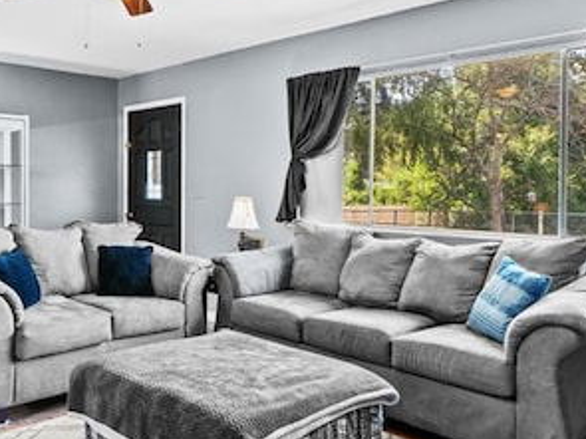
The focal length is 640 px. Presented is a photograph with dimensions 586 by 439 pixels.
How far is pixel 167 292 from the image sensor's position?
13.8 feet

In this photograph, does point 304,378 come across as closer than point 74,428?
Yes

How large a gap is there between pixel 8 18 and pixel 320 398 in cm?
357

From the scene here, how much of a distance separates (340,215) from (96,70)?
10.5 feet

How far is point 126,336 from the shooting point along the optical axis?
381cm

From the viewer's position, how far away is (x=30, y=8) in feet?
13.7

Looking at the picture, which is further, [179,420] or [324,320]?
[324,320]

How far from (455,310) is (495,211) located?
0.87 metres

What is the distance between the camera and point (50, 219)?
20.7 ft

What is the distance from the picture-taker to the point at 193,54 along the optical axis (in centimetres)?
581

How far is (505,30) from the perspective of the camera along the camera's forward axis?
4.12 meters

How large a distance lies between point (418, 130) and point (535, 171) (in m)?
0.84

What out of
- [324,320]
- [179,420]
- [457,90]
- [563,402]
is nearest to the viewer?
[179,420]

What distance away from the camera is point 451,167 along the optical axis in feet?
14.7

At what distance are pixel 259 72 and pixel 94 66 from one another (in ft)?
6.31

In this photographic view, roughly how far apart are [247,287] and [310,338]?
0.67 meters

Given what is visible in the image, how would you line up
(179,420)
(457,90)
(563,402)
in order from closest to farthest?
(179,420)
(563,402)
(457,90)

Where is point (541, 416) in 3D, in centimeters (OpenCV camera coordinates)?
(102, 83, 293)

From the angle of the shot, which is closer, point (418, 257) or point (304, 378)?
point (304, 378)

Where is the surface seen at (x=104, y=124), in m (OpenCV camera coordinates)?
(-2.08, -1.05, 6.77)

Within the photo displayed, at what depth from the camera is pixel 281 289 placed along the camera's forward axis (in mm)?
4552

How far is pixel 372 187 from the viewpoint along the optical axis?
4.86 metres

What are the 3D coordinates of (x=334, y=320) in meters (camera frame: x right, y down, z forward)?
(0.21, 0.56, 3.68)
